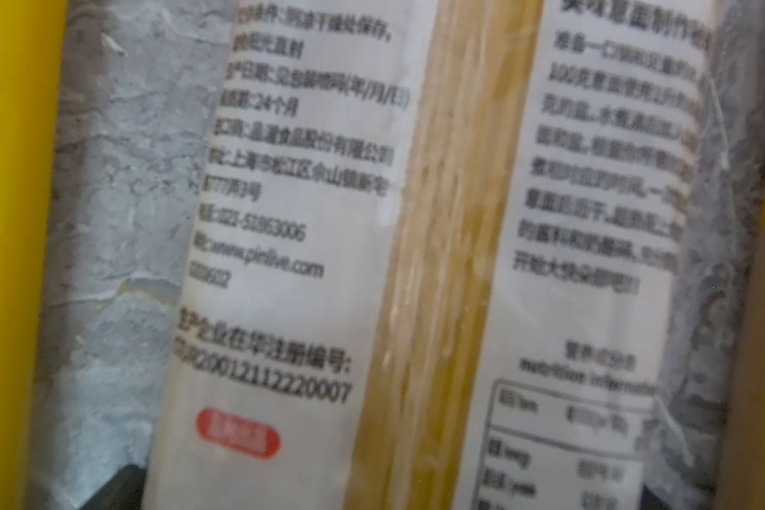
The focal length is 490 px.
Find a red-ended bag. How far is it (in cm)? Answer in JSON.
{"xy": [493, 121], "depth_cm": 7.7}
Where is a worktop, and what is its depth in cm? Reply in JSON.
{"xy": [126, 84], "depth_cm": 10.0}
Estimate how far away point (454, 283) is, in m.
0.08
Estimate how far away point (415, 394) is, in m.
0.08
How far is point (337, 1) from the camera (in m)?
0.07
